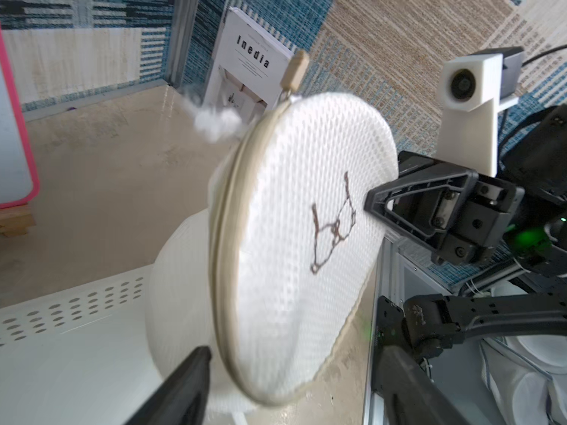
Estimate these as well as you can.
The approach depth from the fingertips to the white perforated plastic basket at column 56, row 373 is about 102 millimetres.
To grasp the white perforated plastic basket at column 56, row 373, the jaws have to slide left.
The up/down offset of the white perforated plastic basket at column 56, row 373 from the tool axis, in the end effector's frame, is 167 millimetres down.
